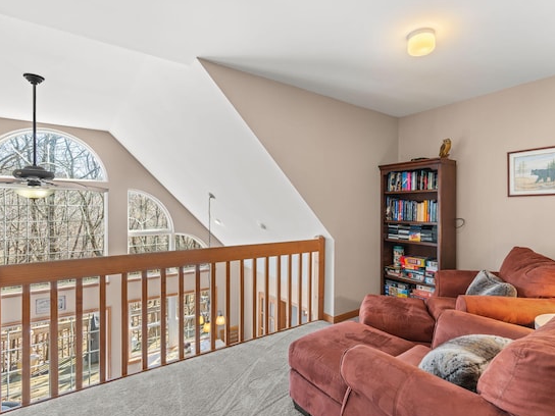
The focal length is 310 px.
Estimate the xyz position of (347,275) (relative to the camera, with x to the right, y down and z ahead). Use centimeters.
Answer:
(77, 74, 329)

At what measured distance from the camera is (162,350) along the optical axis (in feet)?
7.55

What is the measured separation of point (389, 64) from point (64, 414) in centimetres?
311

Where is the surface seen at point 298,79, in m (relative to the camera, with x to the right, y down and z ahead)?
(0.19, -1.13, 2.66)

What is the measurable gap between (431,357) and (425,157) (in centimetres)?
269

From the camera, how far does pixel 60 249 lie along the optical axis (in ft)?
16.7

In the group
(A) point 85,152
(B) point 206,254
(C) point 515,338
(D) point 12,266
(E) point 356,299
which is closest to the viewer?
(C) point 515,338

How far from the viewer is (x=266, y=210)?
368 cm

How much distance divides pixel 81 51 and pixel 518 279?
379cm

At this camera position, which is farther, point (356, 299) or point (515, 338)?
point (356, 299)

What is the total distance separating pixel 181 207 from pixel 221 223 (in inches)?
43.2

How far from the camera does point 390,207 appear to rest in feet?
11.5

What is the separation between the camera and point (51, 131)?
4.73 m

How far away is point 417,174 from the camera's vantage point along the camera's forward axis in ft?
10.5

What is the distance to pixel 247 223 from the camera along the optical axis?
453 centimetres

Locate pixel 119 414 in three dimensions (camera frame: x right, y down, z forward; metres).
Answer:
(-0.88, 1.16, 1.76)

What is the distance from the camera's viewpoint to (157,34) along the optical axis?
6.69ft

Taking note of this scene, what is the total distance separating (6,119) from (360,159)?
4.93 metres

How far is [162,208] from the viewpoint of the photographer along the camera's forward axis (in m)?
5.78

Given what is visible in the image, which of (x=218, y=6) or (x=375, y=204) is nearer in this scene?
(x=218, y=6)

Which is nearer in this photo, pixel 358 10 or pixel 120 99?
pixel 358 10

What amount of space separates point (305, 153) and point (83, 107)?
2.94 metres

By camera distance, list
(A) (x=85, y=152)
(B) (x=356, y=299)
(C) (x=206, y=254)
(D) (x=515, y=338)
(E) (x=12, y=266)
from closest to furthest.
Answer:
(D) (x=515, y=338) < (E) (x=12, y=266) < (C) (x=206, y=254) < (B) (x=356, y=299) < (A) (x=85, y=152)
